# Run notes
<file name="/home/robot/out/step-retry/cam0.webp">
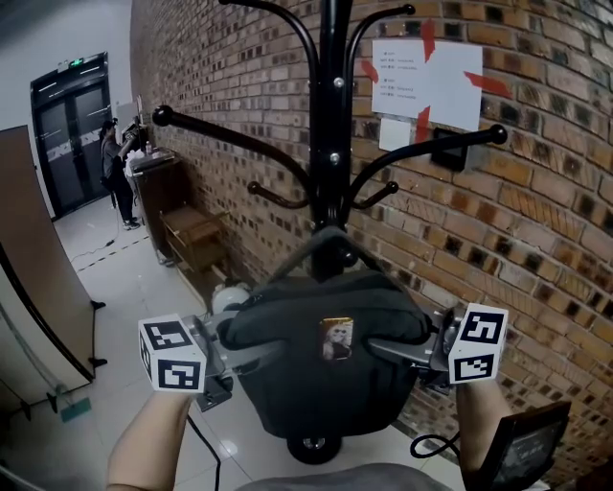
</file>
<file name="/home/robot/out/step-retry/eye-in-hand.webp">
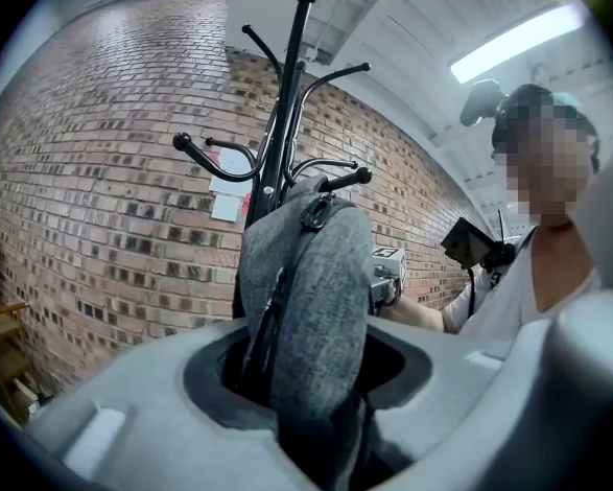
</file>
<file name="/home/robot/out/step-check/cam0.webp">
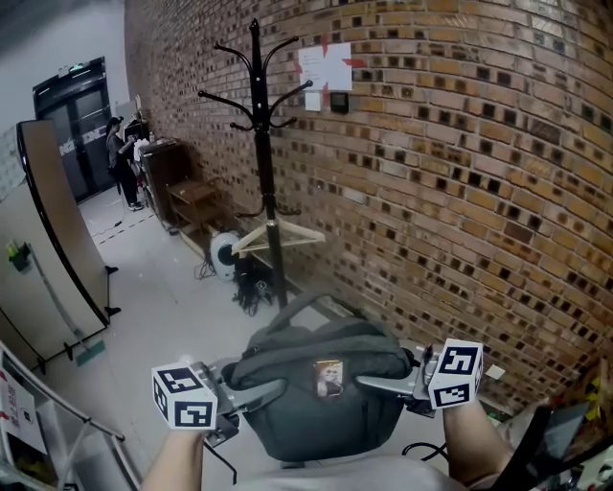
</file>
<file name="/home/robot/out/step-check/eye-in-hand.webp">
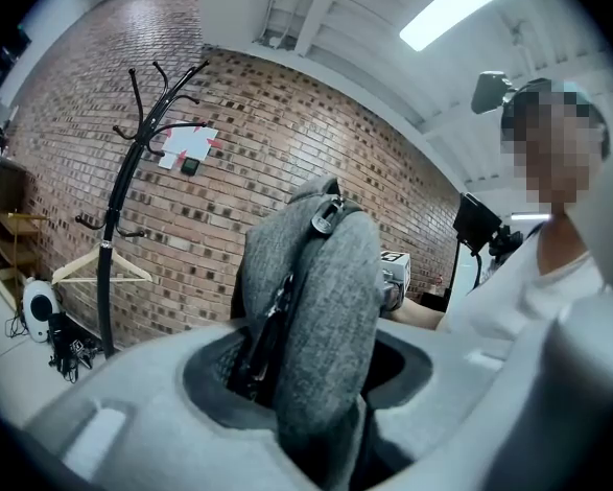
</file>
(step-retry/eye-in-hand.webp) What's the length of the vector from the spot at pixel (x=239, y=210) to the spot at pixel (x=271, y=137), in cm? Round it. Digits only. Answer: 40
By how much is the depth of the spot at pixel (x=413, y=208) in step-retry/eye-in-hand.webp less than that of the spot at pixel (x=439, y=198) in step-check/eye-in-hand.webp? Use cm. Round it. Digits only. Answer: 41
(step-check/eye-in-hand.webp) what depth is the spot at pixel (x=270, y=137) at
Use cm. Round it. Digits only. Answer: 81
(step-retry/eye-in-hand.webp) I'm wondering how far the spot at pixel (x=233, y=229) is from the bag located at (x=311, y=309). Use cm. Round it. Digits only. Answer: 53
